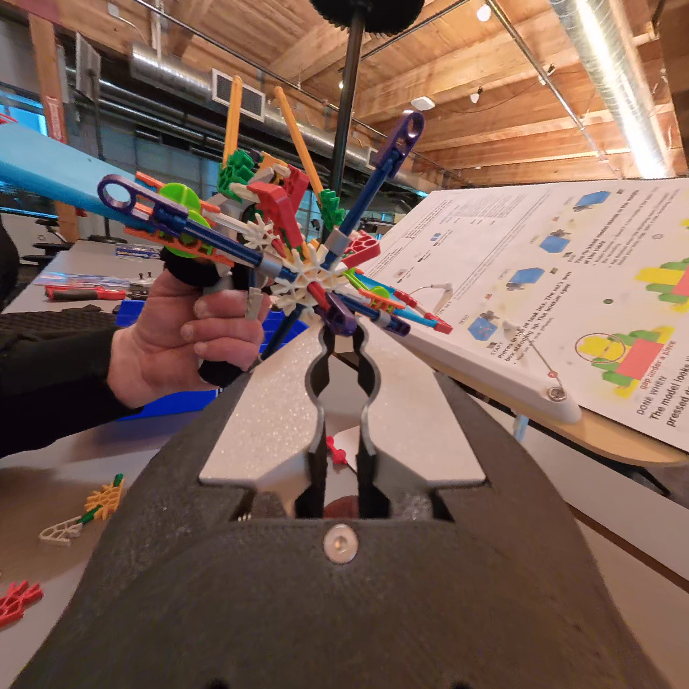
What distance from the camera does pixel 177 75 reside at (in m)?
3.521

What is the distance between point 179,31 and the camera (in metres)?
3.366

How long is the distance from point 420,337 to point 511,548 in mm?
246

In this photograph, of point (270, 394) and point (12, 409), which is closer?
point (270, 394)

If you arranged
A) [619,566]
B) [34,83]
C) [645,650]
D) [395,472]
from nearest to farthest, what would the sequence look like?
[395,472] < [645,650] < [619,566] < [34,83]

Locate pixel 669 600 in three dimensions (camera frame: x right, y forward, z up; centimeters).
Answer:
(29.4, 26.1, -23.2)

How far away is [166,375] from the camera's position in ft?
0.811

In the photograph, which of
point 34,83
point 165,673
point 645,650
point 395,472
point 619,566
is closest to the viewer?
point 165,673

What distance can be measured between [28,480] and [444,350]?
397mm

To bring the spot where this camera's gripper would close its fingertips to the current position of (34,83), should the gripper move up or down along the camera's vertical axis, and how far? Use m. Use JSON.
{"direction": "up", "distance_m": 3.664}

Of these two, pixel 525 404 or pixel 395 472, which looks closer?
pixel 395 472

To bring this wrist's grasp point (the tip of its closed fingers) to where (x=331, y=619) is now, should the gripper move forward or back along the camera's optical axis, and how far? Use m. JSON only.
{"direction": "back", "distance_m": 0.111}

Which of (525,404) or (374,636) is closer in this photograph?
(374,636)

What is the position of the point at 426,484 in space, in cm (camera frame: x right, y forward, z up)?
(1.8, 6.3, -3.1)

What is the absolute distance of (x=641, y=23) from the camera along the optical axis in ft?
7.410

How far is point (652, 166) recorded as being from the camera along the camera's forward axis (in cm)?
344.7

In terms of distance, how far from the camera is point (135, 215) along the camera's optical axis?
3.71 inches

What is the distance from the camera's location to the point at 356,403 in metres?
0.498

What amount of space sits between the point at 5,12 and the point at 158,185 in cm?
664.8

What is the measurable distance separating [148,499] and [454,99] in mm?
5287

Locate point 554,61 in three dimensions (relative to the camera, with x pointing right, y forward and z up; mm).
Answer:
(2065, 2842, 2785)

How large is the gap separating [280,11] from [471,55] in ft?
7.137

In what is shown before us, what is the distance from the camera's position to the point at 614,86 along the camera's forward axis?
7.533ft

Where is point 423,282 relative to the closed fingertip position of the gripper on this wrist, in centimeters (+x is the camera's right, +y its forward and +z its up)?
(10.2, 22.2, 6.5)

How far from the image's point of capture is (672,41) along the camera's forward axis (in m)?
1.571

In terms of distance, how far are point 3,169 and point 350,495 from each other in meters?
0.328

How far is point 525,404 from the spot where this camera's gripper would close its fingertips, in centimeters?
17.3
